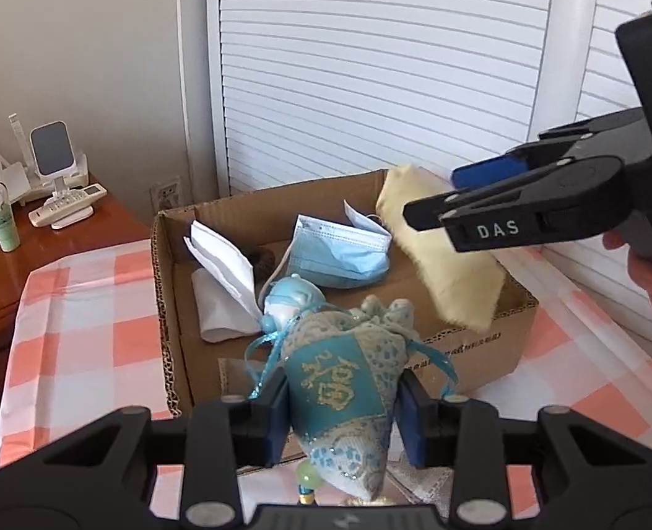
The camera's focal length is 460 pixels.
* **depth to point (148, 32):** 861 millimetres
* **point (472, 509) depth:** 60 millimetres
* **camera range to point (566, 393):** 332 millimetres
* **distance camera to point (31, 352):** 365 millimetres
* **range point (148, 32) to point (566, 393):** 998 millimetres
